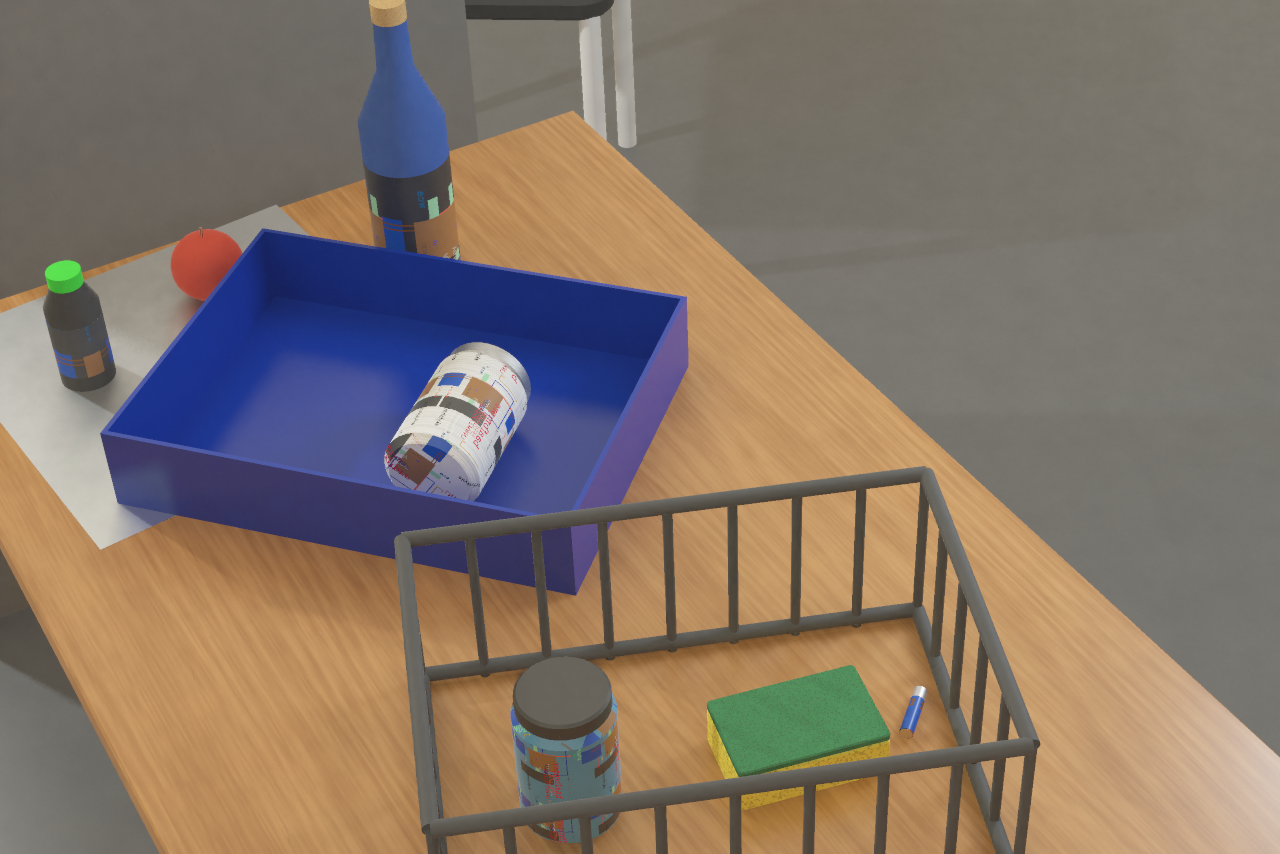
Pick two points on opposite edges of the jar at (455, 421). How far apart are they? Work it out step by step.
Real size ≈ 8.0 cm
Edges: (417, 400), (504, 449)
Apparent size = √((504 - 417)² + (449 - 400)²) = 100 px
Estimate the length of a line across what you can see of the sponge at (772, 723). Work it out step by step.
Real size ≈ 12.0 cm
Edges: (708, 733), (877, 709)
Apparent size = √((877 - 708)² + (733 - 709)²) = 171 px
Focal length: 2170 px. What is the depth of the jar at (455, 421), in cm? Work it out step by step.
Depth = focal length · real size / apparent size = 2170 · 8.0 / 100 = 173.6 cm
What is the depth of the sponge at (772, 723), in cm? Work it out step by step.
Depth = focal length · real size / apparent size = 2170 · 12.0 / 171 = 152.3 cm
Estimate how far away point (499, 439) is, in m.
1.76
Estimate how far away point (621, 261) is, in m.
2.03
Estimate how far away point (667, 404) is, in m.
1.86
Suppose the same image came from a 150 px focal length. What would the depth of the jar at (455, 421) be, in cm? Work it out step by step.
Depth = focal length · real size / apparent size = 150 · 8.0 / 100 = 12.0 cm
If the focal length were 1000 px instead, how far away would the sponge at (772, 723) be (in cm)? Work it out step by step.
Depth = focal length · real size / apparent size = 1000 · 12.0 / 171 = 70.2 cm
